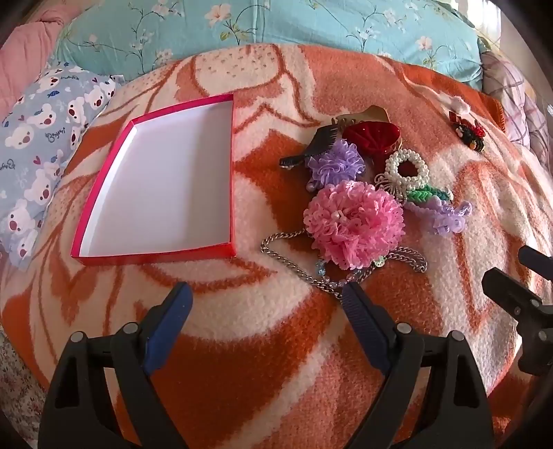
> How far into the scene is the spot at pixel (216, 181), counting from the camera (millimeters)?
245 millimeters.
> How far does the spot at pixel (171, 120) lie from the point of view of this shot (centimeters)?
32.9 centimeters.
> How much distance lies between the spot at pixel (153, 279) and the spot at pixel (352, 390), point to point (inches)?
8.1 inches.
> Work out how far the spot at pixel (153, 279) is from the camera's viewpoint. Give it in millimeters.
186 millimeters.
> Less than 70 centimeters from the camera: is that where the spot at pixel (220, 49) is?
Yes.
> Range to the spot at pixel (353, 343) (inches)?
5.9 inches.
